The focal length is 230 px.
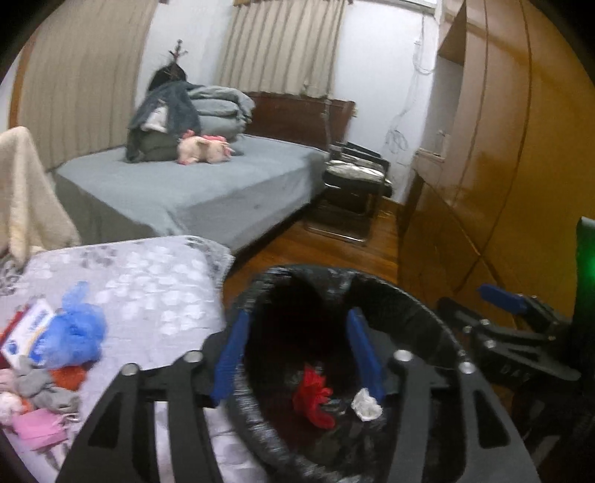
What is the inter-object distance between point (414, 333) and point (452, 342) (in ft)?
0.235

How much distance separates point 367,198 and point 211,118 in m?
1.424

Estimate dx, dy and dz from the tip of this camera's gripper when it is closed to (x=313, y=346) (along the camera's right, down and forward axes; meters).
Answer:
(0.027, 0.123, 0.232)

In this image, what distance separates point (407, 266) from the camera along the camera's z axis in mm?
1174

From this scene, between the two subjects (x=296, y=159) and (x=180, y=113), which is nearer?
(x=180, y=113)

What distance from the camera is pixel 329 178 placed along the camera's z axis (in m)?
1.390

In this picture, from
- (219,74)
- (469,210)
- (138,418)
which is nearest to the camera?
(138,418)

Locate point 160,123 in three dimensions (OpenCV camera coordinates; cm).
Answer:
(-79.4, -75.2, 99.1)

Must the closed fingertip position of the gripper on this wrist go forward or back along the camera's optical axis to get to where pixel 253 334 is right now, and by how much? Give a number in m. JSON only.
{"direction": "forward", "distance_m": 0.116}

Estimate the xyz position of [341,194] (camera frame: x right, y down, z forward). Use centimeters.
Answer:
(40.4, -54.0, 202.6)

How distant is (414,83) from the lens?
5.183ft

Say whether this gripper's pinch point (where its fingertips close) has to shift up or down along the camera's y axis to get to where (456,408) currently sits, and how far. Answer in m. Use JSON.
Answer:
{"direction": "down", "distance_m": 0.016}

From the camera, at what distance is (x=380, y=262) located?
1.435 meters

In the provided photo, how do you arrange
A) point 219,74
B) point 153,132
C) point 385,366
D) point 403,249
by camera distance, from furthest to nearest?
point 219,74 → point 403,249 → point 153,132 → point 385,366

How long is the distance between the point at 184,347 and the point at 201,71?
3411 mm

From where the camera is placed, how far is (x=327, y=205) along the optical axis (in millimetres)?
2035

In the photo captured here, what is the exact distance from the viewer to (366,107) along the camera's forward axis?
6.154ft

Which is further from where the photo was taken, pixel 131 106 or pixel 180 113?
pixel 131 106

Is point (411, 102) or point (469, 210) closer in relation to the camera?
point (469, 210)

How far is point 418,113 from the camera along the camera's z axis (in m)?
1.713

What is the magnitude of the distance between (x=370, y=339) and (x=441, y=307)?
0.093 metres

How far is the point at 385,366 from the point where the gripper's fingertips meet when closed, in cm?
6.7

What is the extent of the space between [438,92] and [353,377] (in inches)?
97.00

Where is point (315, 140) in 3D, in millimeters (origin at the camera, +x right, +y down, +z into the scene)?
(184, -1155, 2135)

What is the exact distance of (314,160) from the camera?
5.353 ft

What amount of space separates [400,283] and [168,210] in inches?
47.27

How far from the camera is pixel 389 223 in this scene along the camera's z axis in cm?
207.4
